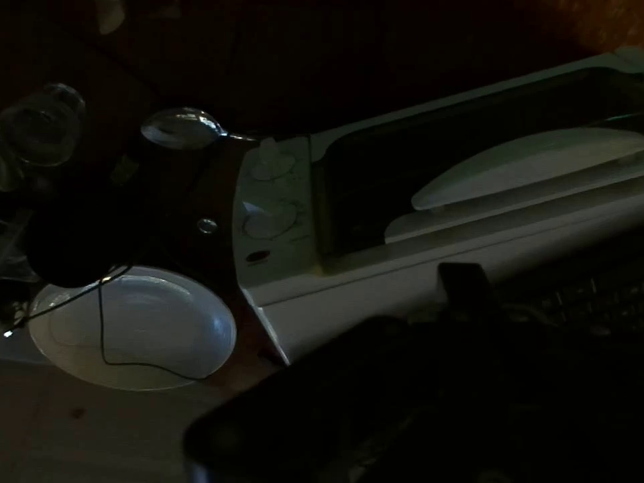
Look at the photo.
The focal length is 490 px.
How far off is the top knob from whoever took this picture, in centimetres? -> Depth: 35.9 centimetres.
Is there a white plate in view? -> yep
Looking at this photo, what's the depth of point (x=42, y=93), in centimetres? -> Depth: 42.0 centimetres.
Which of point (x=487, y=267) and point (x=126, y=159) is at the greater distance from the camera? -> point (x=126, y=159)
